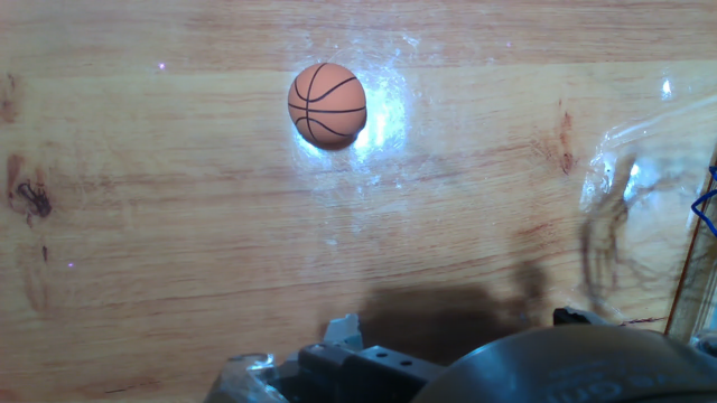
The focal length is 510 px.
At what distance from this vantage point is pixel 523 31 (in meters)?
0.421

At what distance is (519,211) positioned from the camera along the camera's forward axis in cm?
42.6

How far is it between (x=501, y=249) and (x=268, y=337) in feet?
0.690

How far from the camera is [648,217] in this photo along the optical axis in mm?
425

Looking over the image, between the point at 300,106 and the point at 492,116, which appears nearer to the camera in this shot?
the point at 300,106

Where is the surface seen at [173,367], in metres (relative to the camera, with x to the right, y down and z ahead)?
(-0.163, 0.138, 0.431)

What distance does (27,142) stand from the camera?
0.424 meters

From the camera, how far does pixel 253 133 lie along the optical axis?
1.392 ft

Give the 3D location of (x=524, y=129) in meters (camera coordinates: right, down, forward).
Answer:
(0.133, -0.063, 0.424)

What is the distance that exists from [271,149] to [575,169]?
25.4cm

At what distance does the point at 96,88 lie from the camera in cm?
42.3

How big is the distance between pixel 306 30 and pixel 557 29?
0.207m

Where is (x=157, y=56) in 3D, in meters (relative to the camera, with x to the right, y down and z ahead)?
(-0.173, -0.123, 0.422)

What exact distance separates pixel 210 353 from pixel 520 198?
29.2 cm

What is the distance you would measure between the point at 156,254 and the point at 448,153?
0.260 m

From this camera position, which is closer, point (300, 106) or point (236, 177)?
point (300, 106)

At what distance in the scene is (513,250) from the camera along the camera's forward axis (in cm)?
42.7

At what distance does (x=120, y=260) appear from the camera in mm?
428

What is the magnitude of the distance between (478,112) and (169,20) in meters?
0.267

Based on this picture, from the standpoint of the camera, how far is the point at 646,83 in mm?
422
